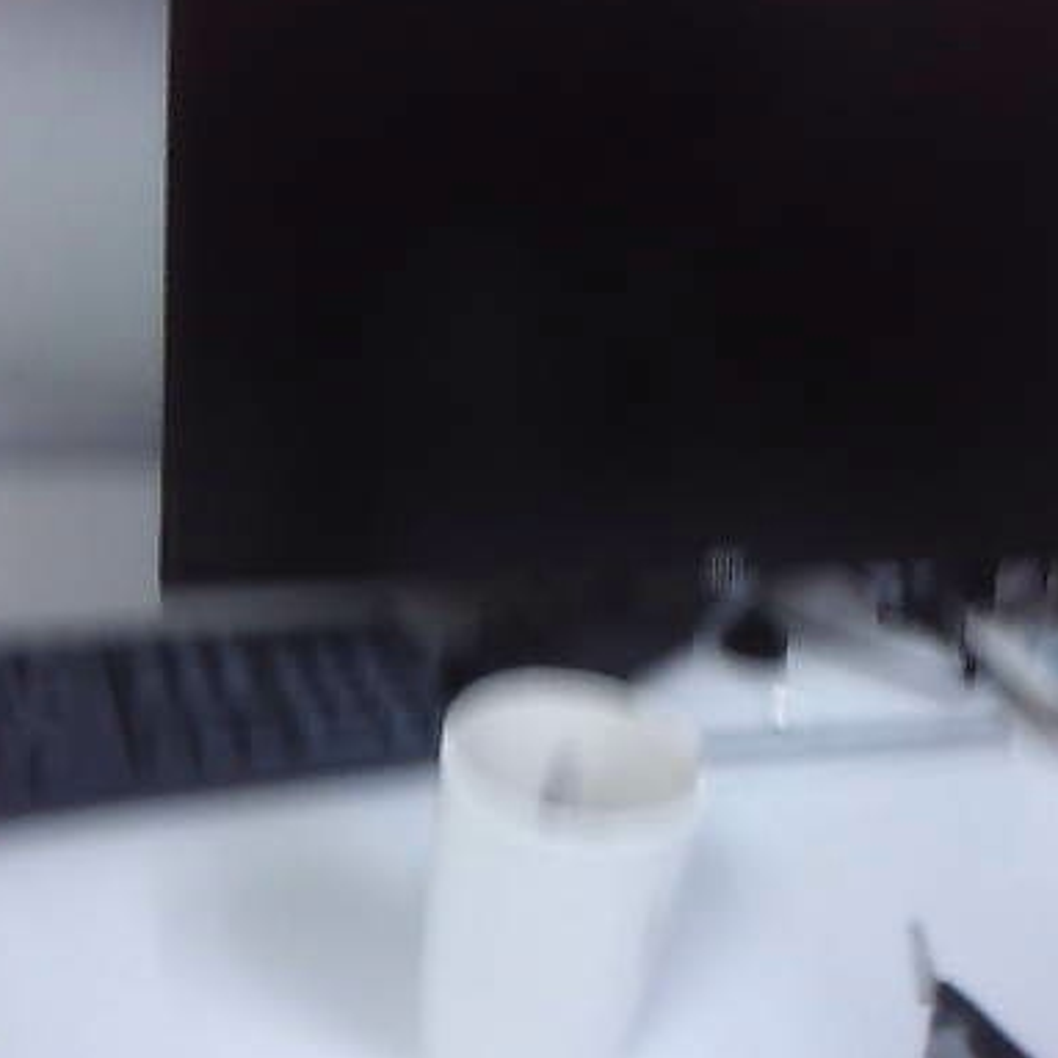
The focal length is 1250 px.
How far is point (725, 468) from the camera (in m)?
0.61
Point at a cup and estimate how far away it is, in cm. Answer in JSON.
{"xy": [567, 783], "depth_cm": 41.9}
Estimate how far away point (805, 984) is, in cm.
48.7
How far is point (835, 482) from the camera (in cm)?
63.7
